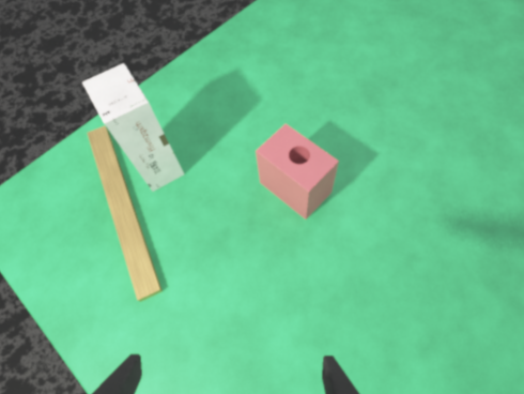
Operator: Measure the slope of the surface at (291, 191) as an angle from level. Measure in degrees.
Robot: Roughly 90 degrees.
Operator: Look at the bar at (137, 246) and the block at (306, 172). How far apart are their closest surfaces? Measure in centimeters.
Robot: Roughly 14.9 cm.
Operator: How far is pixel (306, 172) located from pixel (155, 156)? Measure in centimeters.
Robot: Roughly 16.6 cm.
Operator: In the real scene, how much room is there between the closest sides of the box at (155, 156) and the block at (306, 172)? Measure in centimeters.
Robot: Roughly 9.6 cm.
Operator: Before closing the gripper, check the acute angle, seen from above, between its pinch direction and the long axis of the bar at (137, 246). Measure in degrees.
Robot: Roughly 64 degrees.
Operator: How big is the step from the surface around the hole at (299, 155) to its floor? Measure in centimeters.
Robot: Roughly 2.7 cm.
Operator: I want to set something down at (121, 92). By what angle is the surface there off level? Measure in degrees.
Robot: Roughly 0 degrees.
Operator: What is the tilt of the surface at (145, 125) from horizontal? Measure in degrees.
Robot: Roughly 90 degrees.
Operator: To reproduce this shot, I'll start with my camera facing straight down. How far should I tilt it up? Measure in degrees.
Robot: Roughly 27 degrees.
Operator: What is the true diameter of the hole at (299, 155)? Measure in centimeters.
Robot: Roughly 2.2 cm.
